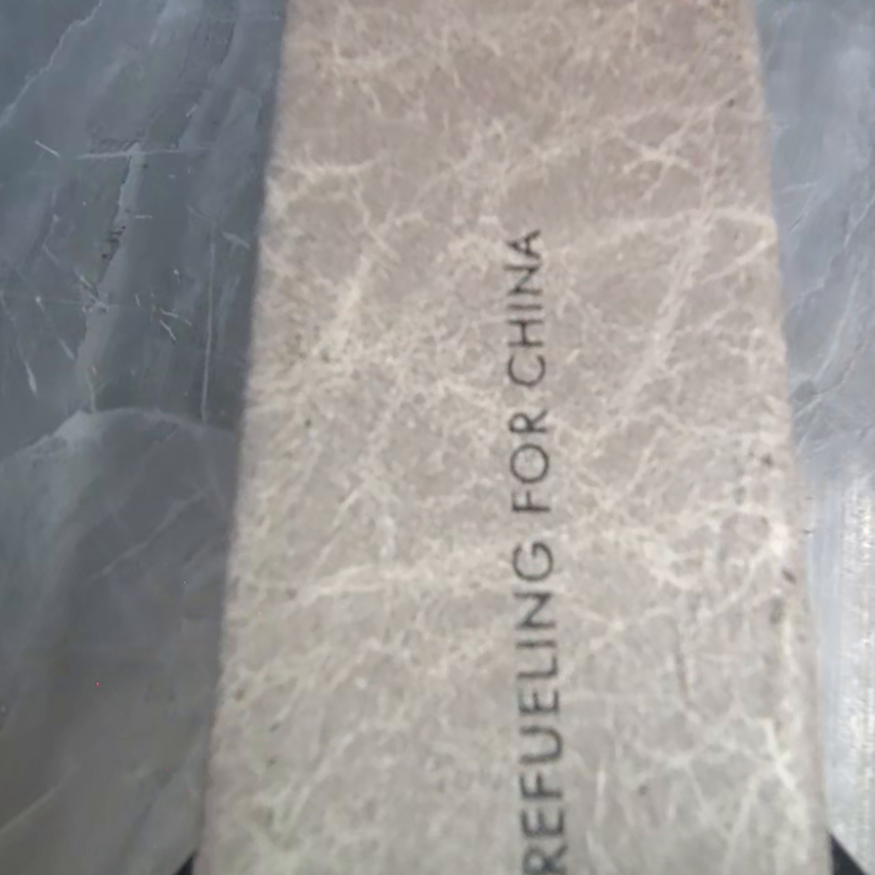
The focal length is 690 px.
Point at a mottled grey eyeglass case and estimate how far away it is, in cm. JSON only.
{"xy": [514, 867], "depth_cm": 7.0}
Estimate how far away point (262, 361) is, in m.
0.085
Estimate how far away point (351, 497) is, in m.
0.080
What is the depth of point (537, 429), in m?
0.084
